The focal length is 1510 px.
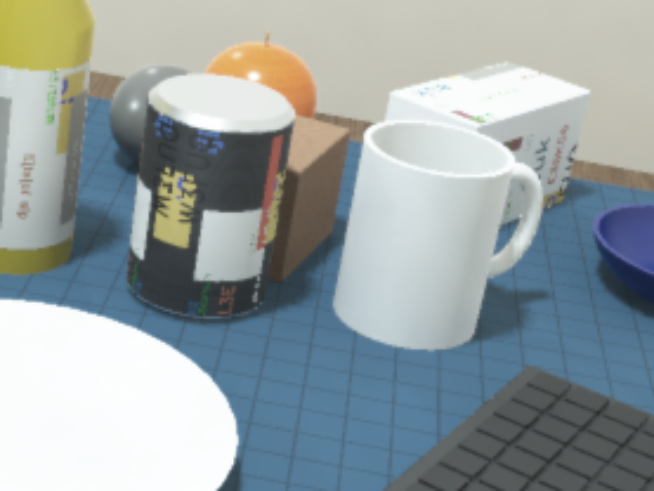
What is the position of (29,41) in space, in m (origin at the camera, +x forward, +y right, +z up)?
(0.729, -0.145, 0.100)

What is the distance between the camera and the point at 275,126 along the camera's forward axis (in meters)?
0.737

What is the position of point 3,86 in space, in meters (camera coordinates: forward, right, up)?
(0.738, -0.160, 0.080)

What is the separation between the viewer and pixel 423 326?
2.552 feet

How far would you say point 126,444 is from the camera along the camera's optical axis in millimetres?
647

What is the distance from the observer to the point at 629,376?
0.796 m

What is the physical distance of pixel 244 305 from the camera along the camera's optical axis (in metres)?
0.775

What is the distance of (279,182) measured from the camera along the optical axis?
76.0 cm

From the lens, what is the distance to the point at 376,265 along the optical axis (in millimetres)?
772

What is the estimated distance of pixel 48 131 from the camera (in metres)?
0.754

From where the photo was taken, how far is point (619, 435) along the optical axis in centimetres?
70.4
